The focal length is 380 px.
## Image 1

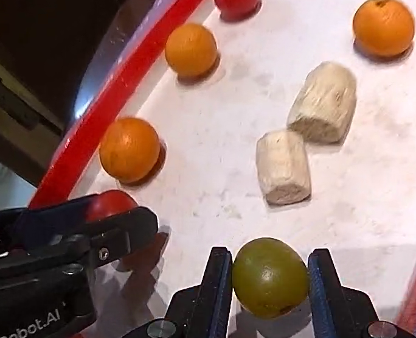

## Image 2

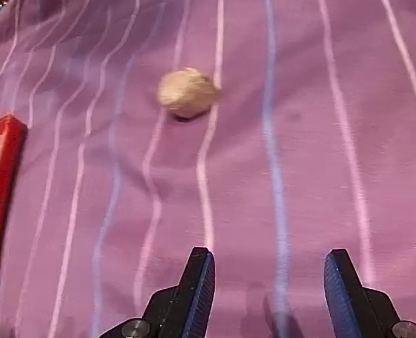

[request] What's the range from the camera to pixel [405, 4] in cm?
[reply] 21.0
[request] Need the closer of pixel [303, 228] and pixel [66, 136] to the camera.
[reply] pixel [303, 228]
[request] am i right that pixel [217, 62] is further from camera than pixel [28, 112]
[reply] no
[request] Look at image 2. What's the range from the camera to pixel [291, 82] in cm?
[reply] 23.4
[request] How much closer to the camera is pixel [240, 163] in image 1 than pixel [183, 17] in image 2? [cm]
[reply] 13.9
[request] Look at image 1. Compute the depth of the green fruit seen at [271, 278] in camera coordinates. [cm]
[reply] 11.3
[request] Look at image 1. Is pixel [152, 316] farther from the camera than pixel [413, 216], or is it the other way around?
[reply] pixel [152, 316]
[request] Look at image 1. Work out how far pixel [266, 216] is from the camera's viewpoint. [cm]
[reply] 17.0
